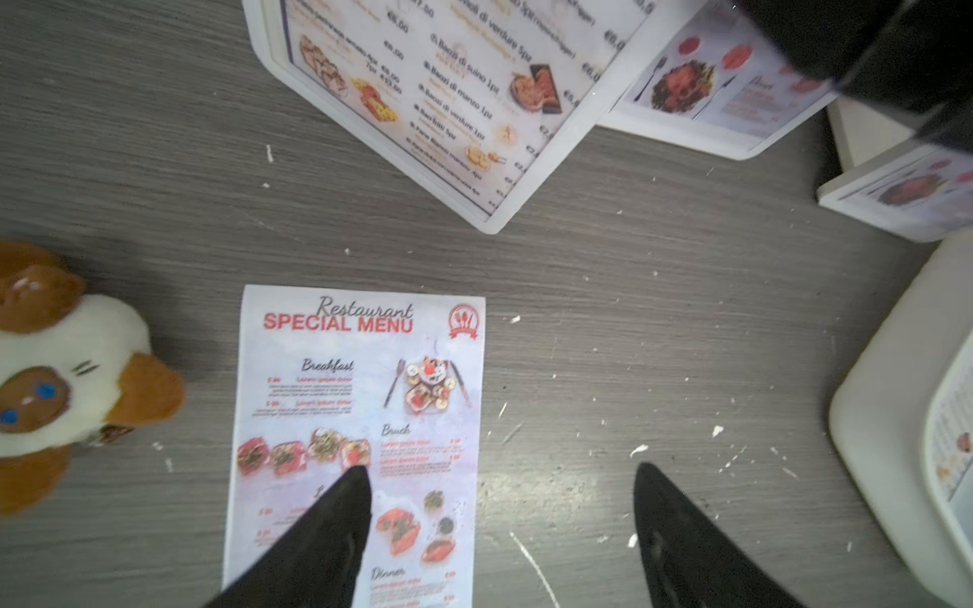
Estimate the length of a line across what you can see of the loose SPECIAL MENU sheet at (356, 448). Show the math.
Real span ~ 13.7 cm
Opposite edges: (232, 442), (478, 455)
Span in the image = sqrt((478 - 232)**2 + (455 - 442)**2) = 246 px
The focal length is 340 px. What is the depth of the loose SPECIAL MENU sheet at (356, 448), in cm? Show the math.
Distance = focal length * real span / span in the image = 340 * 13.7 / 246 = 18.9 cm
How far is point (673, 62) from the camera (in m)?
0.210
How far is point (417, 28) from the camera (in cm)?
14.3
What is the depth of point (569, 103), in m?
0.139
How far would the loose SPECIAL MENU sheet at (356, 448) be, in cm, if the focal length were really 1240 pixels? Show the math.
Distance = focal length * real span / span in the image = 1240 * 13.7 / 246 = 69.1 cm
